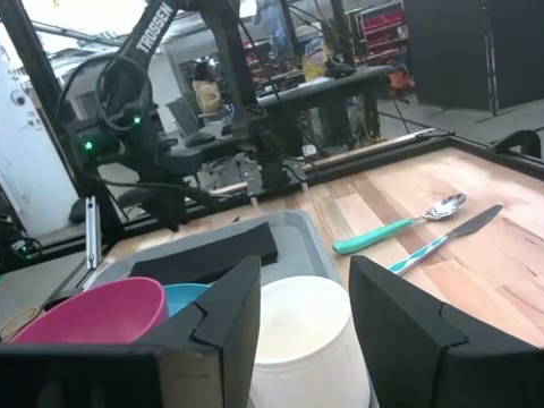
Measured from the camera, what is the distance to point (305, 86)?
4.314ft

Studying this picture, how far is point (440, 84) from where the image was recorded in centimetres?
431.4

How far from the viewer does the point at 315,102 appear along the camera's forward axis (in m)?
1.275

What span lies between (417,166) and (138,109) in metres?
0.512

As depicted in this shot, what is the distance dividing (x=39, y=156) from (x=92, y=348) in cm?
419.2

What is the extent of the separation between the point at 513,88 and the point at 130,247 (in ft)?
13.726

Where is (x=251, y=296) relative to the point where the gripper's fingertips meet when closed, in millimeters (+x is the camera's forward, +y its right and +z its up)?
(-28, -14, -1)

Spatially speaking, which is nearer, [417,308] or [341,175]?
[417,308]

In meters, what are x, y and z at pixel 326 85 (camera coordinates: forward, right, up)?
(1.263, 0.188, 0.407)

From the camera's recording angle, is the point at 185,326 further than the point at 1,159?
No

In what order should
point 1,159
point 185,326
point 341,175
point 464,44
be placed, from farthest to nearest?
point 464,44, point 1,159, point 341,175, point 185,326

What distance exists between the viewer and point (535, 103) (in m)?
3.928

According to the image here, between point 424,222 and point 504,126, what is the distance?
12.523 ft

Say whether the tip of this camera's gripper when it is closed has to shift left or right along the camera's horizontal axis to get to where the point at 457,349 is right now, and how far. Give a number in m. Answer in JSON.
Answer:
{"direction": "right", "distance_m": 0.019}

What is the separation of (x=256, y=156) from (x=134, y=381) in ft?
2.408

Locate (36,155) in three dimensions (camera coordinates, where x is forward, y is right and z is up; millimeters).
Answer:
(3527, -2289, 469)

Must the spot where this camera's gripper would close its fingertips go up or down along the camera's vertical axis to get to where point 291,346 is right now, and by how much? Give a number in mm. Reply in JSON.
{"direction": "down", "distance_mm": 69}

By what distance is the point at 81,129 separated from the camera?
1.804 ft

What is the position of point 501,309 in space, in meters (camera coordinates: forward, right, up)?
(0.325, 0.204, -0.094)

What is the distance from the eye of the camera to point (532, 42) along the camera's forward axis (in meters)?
3.544

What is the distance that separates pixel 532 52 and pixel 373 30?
1.784 meters

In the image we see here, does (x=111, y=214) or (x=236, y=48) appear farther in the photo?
(x=111, y=214)

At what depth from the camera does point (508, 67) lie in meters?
3.608

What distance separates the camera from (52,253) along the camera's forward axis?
0.809 m

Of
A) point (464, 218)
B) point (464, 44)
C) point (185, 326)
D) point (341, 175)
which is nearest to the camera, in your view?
point (185, 326)

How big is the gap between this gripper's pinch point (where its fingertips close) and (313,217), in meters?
0.515

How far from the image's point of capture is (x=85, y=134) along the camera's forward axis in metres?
0.547
